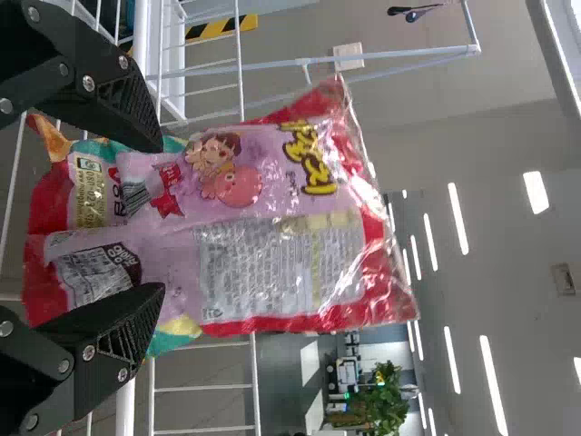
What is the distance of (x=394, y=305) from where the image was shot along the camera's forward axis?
0.729ft

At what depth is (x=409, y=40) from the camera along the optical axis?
1.425m

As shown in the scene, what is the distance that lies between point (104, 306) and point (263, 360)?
163.92 inches

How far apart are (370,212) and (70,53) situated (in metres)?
0.174

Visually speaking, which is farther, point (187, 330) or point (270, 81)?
point (270, 81)

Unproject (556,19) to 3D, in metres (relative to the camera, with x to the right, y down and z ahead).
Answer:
(0.201, -0.151, 0.272)

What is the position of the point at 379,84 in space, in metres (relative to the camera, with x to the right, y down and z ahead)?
(0.335, -0.516, 1.401)

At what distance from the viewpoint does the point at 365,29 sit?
4.852 ft

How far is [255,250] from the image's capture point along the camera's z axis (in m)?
0.193

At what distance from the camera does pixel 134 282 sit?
0.186 m

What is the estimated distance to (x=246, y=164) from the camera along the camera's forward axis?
0.668 ft

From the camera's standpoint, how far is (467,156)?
1.620 metres

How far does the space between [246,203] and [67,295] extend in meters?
0.098

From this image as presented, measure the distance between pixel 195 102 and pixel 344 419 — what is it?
23.722 ft

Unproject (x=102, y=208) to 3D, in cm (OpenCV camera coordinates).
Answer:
(-10.8, -0.4, 19.9)

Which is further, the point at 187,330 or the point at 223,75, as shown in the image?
the point at 223,75

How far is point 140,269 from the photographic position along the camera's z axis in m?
0.184

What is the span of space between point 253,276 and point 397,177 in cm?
171.3

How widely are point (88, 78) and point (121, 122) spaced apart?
0.082 feet

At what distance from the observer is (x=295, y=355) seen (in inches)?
211.29
